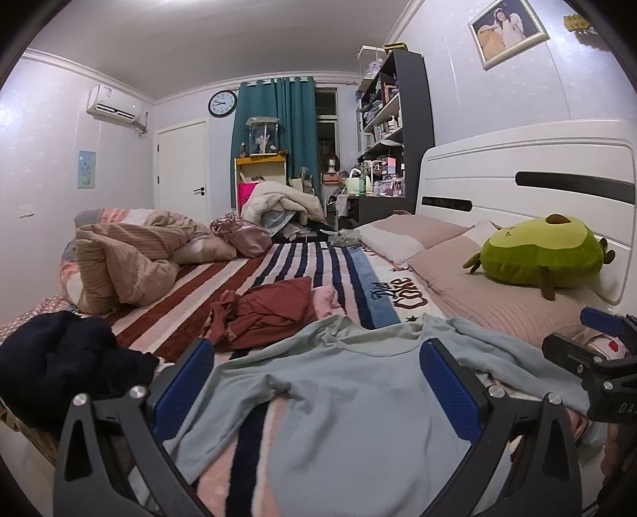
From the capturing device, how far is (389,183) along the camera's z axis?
190.2cm

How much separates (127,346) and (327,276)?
2.243 ft

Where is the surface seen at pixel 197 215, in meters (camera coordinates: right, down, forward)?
(-1.613, -0.737, 2.951)

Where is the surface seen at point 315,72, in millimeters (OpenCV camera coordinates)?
(-31, -2604, 2440)

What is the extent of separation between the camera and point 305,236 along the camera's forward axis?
78.30 inches

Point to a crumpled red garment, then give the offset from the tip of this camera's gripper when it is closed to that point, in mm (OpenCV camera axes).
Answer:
(259,314), offset (-121, 58, 364)

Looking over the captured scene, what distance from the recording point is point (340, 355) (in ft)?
1.398

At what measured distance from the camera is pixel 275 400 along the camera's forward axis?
1.078ft

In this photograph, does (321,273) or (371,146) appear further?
(371,146)

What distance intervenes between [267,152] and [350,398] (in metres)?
2.866

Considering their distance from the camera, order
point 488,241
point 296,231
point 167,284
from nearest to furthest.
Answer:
point 488,241 → point 167,284 → point 296,231

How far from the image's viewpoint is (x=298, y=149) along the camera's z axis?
2.734 metres

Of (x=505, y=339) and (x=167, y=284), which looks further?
(x=167, y=284)

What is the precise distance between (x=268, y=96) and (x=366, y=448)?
3.407 meters

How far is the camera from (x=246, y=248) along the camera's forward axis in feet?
3.691

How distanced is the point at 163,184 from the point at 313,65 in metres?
2.572

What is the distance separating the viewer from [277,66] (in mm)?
2259

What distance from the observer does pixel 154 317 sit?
0.556m
